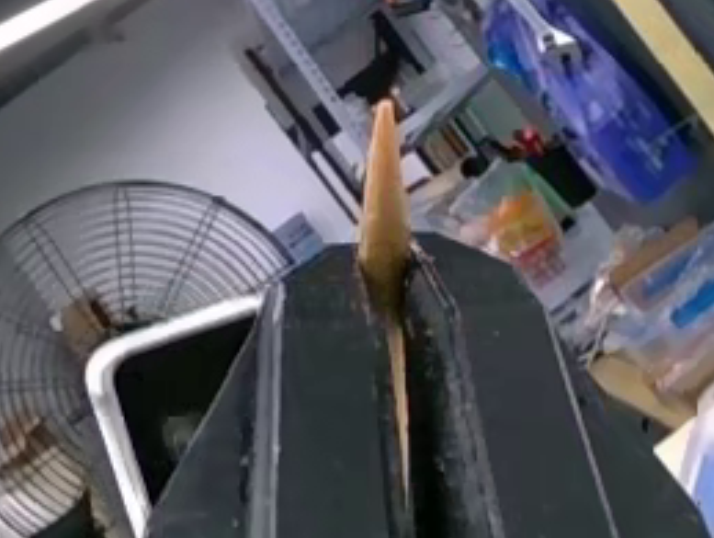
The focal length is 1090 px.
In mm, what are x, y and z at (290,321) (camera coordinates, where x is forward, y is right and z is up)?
(77, -5, -3)

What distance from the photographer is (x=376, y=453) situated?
6.6 cm

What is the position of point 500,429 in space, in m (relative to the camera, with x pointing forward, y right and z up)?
(0.069, 0.009, -0.010)

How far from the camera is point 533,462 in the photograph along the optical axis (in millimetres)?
67

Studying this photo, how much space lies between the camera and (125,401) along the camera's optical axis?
0.696 ft

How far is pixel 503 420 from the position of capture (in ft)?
0.227

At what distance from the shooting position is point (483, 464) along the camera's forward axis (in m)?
0.067

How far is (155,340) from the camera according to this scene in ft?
0.706

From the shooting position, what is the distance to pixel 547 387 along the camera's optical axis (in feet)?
0.238

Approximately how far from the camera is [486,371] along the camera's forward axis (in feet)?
0.241

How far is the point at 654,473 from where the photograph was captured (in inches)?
2.68
